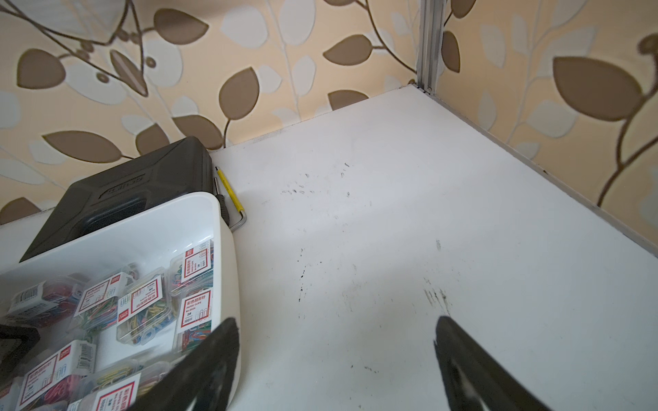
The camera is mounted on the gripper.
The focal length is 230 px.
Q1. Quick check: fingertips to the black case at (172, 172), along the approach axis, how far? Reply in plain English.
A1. That'd be 0.287 m.

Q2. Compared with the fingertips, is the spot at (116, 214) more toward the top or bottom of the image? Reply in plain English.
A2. The spot at (116, 214) is nearer the top of the image than the fingertips.

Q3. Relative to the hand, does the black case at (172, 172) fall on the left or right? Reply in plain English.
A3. Confirmed: left.

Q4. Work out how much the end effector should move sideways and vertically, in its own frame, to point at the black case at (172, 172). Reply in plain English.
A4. You'd move 0.265 m to the left and 0.038 m down.

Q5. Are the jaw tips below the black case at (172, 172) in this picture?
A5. Yes.

